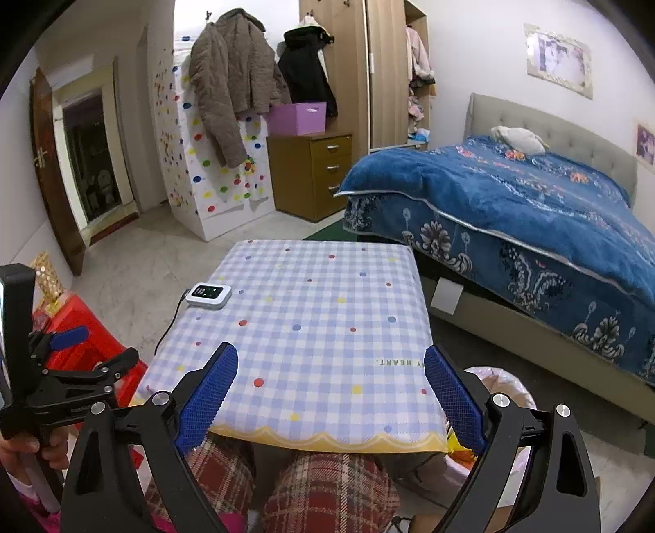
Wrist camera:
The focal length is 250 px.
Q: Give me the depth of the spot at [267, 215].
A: 186.6 cm, roughly.
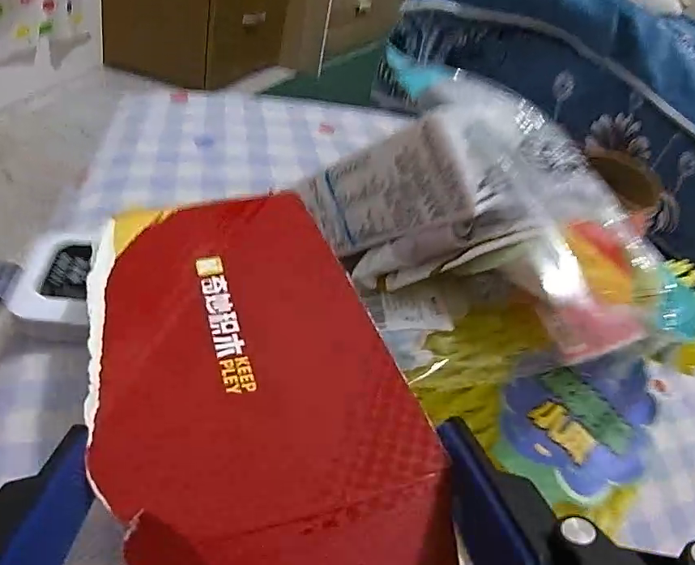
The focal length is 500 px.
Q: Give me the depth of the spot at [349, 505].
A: 9.6 cm, roughly.
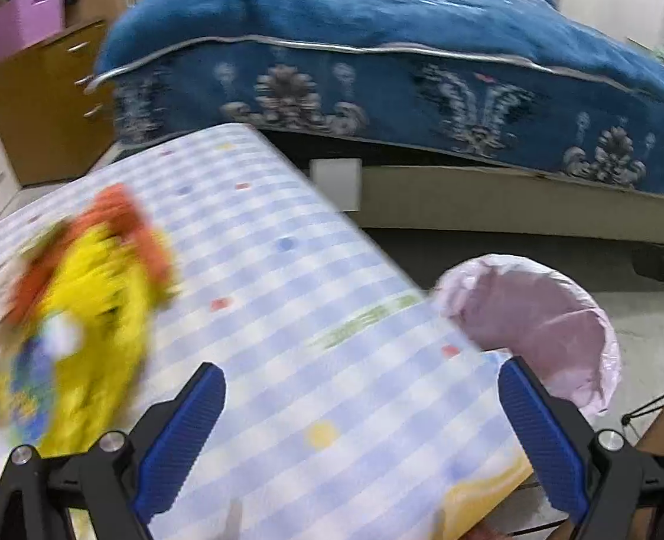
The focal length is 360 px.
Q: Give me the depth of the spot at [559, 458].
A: 6.2 cm, roughly.
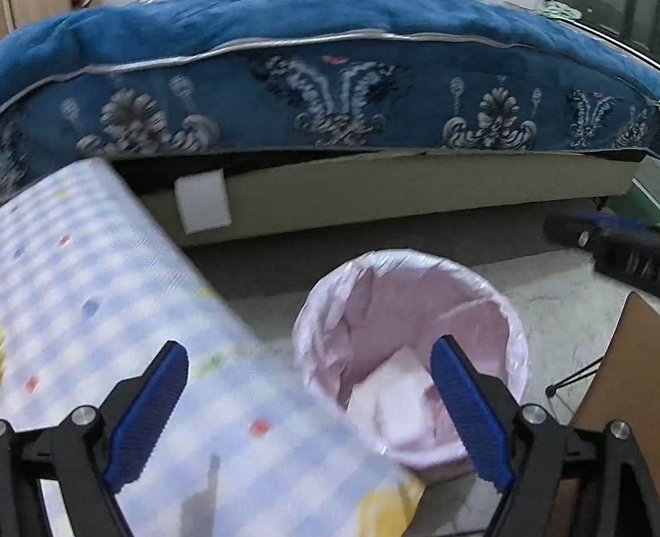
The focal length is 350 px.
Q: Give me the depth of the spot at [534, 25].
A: 41.8 cm, roughly.
